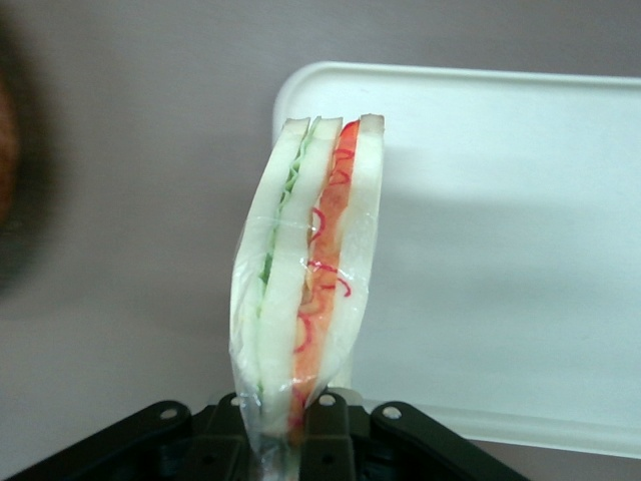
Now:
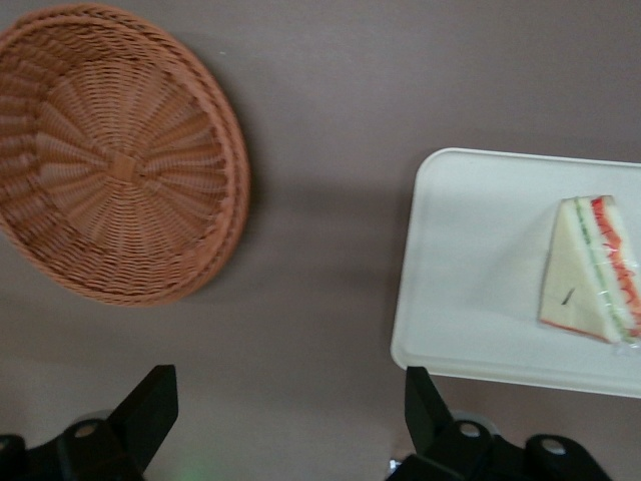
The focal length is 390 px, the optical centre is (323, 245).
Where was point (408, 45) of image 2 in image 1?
out of view
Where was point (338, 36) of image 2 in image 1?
out of view
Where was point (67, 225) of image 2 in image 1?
out of view
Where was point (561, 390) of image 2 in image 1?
[532, 444]
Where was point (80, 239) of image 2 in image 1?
out of view
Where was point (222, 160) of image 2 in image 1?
out of view
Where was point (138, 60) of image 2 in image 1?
out of view
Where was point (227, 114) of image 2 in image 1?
out of view
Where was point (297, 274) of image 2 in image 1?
[134, 275]
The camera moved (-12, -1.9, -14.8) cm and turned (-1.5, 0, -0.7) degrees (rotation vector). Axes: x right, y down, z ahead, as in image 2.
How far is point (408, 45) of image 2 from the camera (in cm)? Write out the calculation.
Same point in image 1: out of view, so can't triangulate
Depth by eye: about 36.8 cm
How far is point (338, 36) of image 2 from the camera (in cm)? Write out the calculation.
Same point in image 1: out of view, so can't triangulate
Depth by eye: about 37.1 cm
